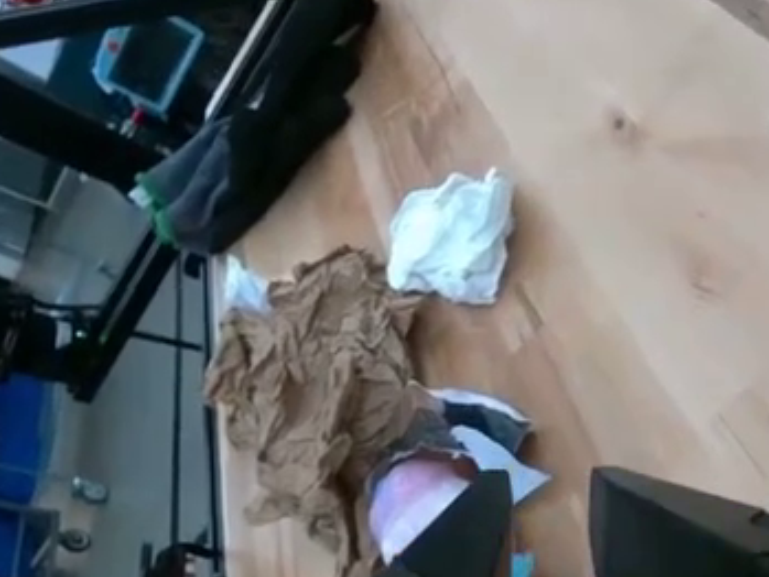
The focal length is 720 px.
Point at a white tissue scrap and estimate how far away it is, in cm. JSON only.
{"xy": [450, 225], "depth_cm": 29.7}
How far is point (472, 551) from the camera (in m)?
0.078
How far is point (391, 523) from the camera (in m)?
0.243
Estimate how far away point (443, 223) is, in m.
0.301
